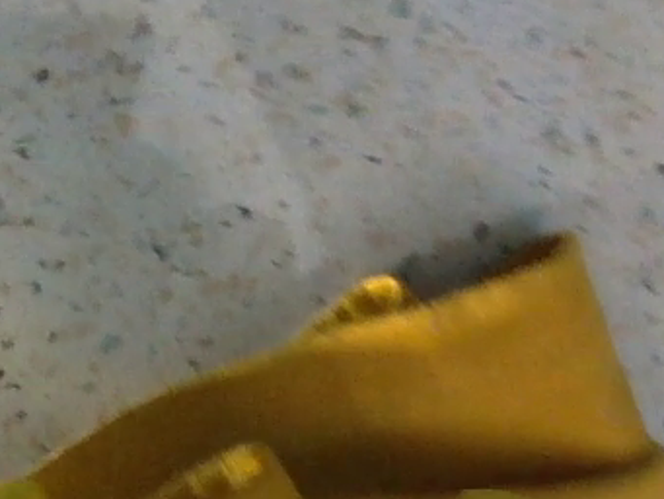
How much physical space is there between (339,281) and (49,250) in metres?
0.050

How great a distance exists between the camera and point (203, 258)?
12.6 cm

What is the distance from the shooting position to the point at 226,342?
130 mm

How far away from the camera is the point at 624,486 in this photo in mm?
137

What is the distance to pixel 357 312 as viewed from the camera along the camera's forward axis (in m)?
0.134

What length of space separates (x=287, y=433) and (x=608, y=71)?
88 mm

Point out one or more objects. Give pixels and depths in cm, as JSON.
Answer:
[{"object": "t-shirt", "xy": [394, 388], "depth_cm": 12.6}]

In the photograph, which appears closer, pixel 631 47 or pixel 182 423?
pixel 182 423

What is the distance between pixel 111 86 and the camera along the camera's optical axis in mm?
115

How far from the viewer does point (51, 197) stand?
4.53 inches

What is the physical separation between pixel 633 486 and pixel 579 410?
0.70 inches

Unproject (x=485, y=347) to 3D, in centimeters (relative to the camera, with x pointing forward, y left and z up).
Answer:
(12.6, -2.4, -1.6)

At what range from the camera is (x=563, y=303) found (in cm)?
12.9

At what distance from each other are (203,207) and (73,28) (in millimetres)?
35

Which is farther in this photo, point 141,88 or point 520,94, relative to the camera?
point 520,94

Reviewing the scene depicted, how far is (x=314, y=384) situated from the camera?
126mm

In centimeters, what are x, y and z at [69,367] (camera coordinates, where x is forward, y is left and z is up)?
(12.1, 4.4, -2.0)
